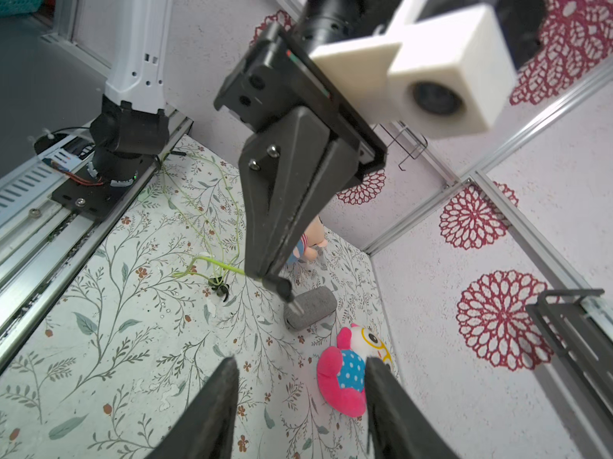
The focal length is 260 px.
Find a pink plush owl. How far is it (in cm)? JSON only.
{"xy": [344, 376], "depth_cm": 46.9}
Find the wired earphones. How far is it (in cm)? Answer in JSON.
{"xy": [211, 261], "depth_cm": 46.9}
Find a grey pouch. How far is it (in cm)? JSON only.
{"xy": [309, 308], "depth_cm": 54.8}
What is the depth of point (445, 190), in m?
0.85
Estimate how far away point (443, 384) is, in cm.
62.9
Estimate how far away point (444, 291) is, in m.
0.73
